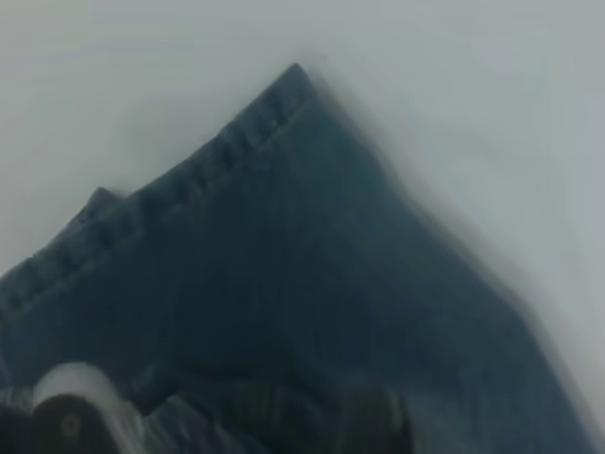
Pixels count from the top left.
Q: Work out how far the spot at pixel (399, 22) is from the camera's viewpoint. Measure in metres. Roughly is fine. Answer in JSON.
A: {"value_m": 0.42}
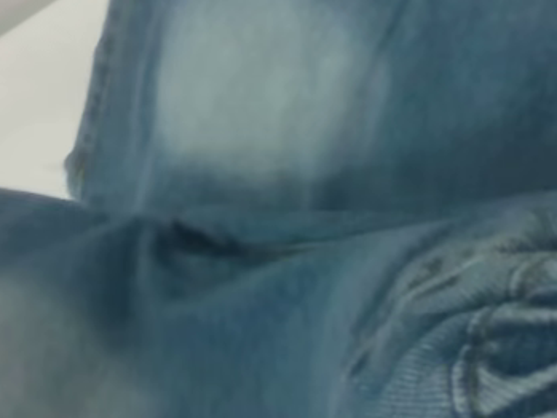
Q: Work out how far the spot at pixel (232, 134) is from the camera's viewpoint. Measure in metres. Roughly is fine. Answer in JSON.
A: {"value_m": 0.42}
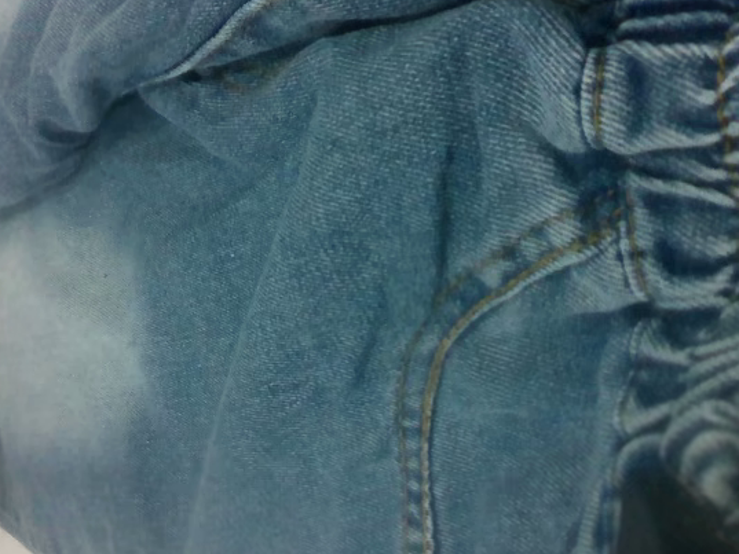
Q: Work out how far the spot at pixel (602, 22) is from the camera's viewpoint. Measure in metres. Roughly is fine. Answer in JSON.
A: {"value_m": 0.15}
